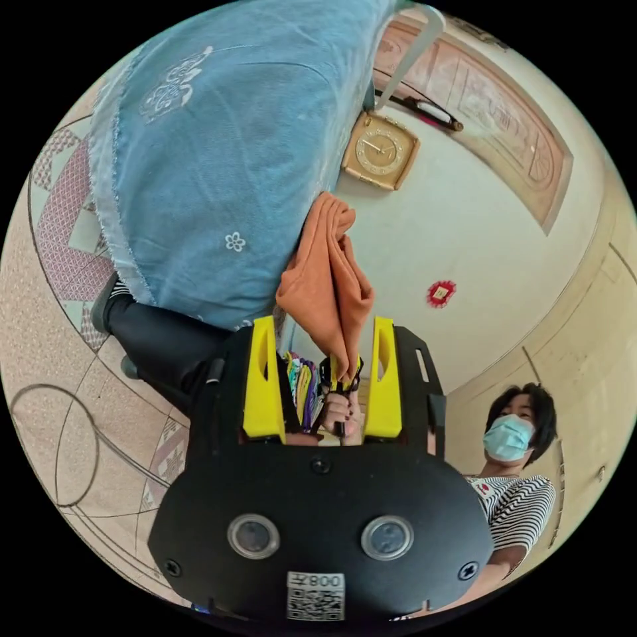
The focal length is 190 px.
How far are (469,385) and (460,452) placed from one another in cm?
111.3

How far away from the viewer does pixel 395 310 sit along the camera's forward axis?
1.617 m

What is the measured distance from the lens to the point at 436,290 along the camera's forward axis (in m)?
1.398

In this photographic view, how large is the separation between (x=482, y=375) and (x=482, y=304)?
1.503 metres

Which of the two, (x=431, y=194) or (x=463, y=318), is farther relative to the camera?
(x=463, y=318)

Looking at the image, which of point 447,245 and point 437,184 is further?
point 447,245

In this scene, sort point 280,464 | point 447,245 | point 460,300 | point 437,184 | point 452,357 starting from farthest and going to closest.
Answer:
point 452,357 > point 460,300 > point 447,245 > point 437,184 > point 280,464

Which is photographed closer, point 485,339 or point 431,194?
point 431,194

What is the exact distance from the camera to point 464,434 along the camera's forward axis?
2097 mm

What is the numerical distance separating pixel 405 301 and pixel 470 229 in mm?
806

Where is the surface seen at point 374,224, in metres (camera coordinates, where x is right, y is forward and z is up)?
(0.367, 1.138, 0.673)

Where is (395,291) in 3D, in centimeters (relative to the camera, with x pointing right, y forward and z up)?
(62.5, 148.0, 26.6)

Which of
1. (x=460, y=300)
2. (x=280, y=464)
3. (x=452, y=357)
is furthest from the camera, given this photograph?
(x=452, y=357)

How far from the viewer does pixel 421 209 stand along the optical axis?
1003mm

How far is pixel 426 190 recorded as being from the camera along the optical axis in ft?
2.971

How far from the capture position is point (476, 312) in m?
1.461

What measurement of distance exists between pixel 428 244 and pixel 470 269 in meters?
0.472

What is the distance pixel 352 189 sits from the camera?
993 millimetres

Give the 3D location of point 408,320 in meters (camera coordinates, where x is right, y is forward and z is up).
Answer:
(0.839, 1.669, 0.024)

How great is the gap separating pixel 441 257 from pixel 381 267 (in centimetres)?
49.1

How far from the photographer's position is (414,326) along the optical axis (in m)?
1.698

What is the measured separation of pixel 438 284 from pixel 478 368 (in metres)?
1.696

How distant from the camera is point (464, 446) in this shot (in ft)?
6.549
